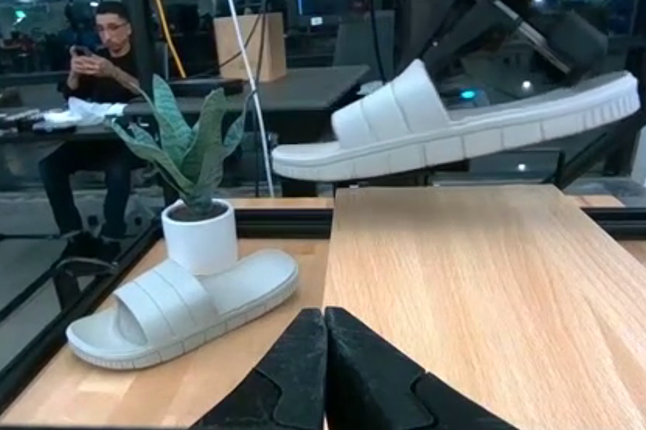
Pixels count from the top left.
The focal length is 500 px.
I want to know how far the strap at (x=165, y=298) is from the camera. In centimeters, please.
50 centimeters
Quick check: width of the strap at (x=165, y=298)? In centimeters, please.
7 centimeters
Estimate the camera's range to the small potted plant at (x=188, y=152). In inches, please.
24 inches
